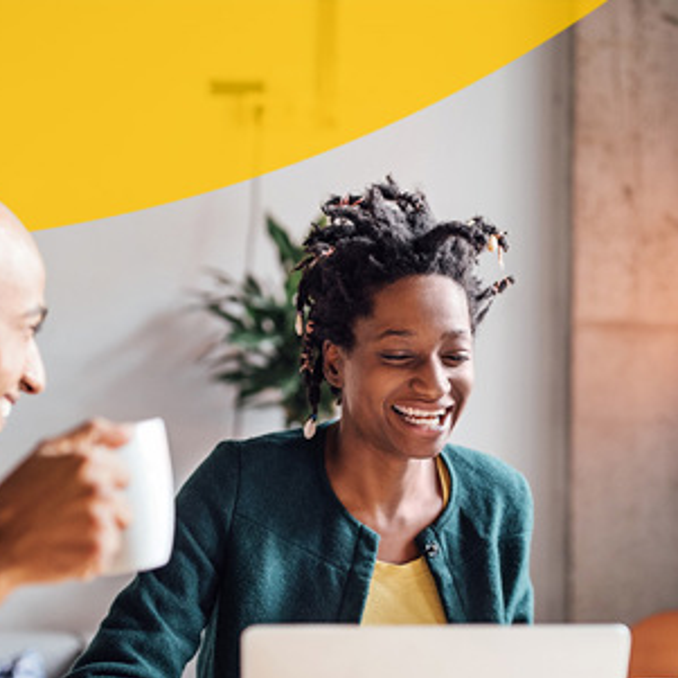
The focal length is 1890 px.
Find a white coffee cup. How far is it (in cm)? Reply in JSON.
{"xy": [147, 501], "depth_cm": 131.2}
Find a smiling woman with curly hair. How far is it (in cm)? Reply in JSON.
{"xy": [327, 492], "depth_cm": 203.5}
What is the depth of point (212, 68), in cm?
386.4
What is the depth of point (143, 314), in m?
3.790
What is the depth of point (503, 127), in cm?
390.3
